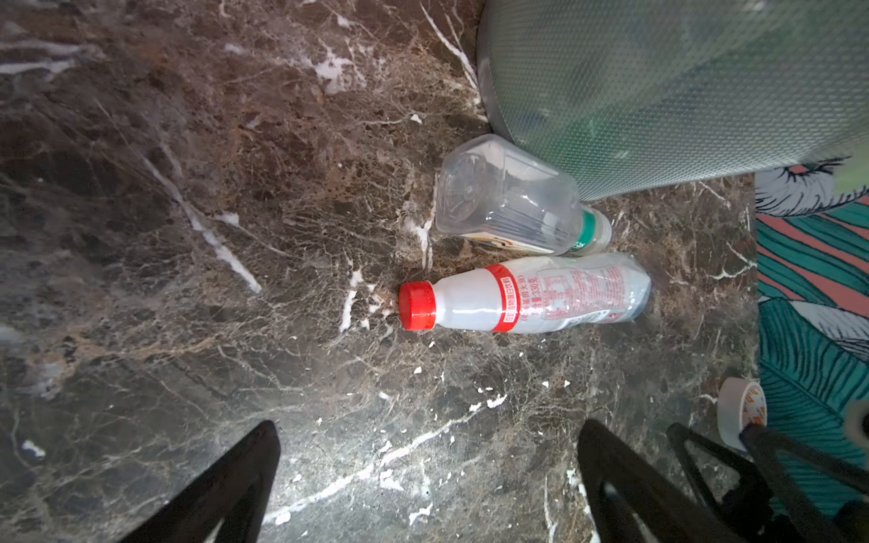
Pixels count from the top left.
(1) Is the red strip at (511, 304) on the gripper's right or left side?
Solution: Right.
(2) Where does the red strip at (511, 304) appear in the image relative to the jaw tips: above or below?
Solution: Above.
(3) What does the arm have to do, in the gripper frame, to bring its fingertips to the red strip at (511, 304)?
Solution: 0.060 metres to the right; 0.028 metres down; 0.110 metres forward.
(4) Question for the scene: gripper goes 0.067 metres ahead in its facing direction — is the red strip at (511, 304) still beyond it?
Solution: Yes.
